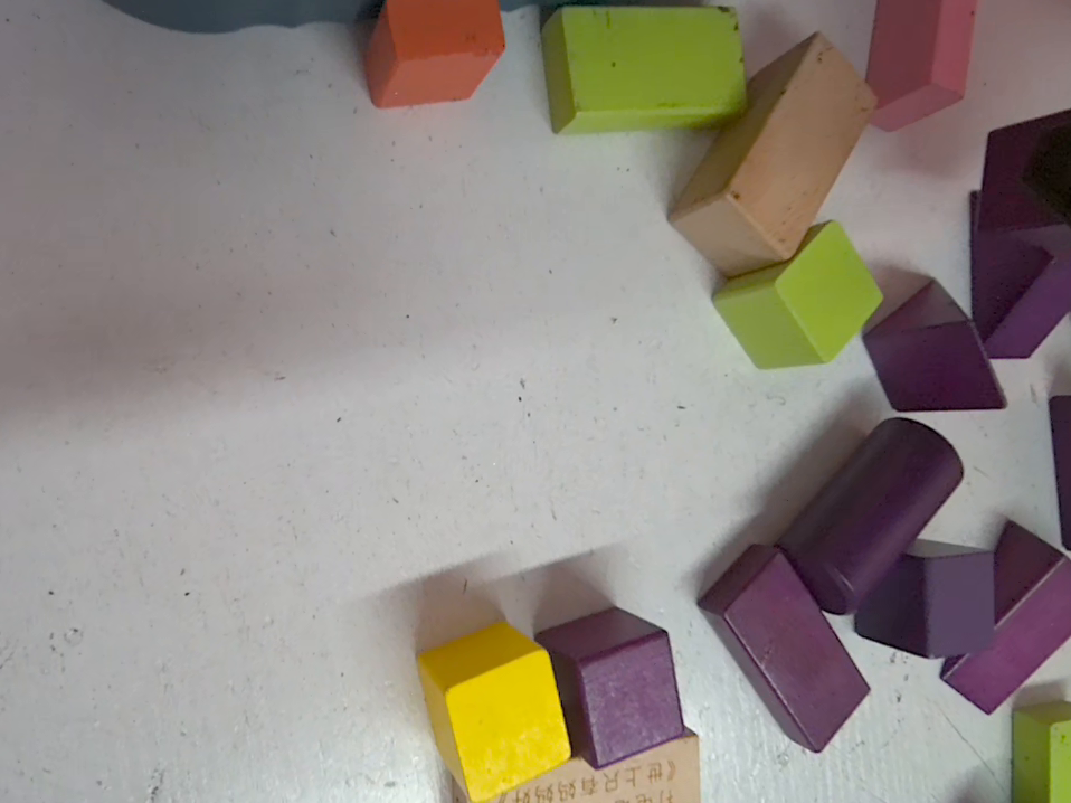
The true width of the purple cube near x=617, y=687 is three centimetres.
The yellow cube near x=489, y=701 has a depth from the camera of nineteen centimetres.
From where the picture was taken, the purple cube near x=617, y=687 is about twenty centimetres away.
